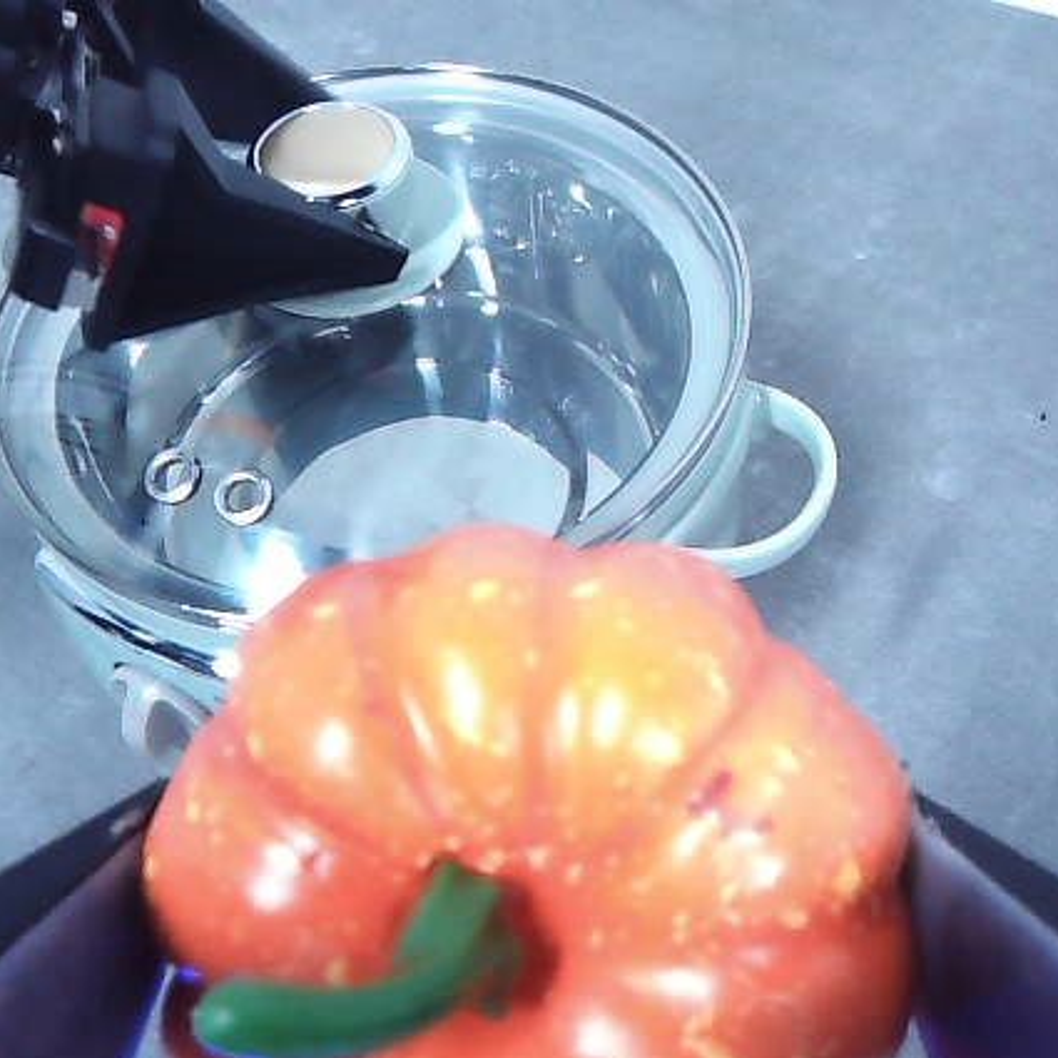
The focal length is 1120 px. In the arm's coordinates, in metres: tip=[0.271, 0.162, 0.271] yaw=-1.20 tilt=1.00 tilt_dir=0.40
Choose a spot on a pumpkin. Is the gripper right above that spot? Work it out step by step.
Pumpkin: pixel (541, 845)
Where the gripper would land: (531, 810)
Error right in the picture ≈ 0.002 m
Error up in the picture ≈ -0.019 m
Picture right, in the arm's axes = (cos(yaw), sin(yaw)) = (cos(-1.20), sin(-1.20)) = (0.362, -0.932)
Picture up, in the arm's axes = (-sin(yaw), cos(yaw)) = (0.932, 0.362)
Move = error right × picture right + error up × picture up = 0.002 × (0.362, -0.932) + (-0.019) × (0.932, 0.362) = (-0.017, -0.009) m
Goal = tip + move = (0.271, 0.162) + (-0.017, -0.009) = (0.254, 0.153) m
Length of the move = √((-0.017)² + (-0.009)²) = 0.019 m
Lined up (within 0.02 m)? 0.019 < 0.02, so yes
